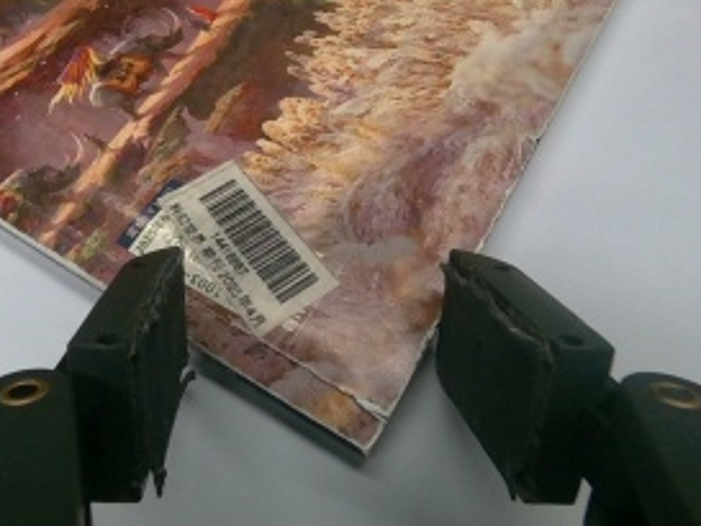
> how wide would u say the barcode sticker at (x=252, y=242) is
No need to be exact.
17 mm
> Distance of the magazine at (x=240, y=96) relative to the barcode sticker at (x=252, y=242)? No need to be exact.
43 mm
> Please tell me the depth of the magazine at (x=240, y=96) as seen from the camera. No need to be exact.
130 mm
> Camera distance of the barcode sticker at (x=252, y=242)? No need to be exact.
106 mm
